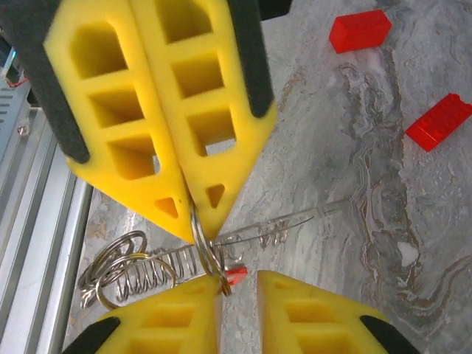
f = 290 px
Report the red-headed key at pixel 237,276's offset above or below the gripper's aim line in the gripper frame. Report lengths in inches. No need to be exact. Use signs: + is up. -4
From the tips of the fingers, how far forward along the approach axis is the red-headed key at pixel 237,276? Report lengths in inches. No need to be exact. 4
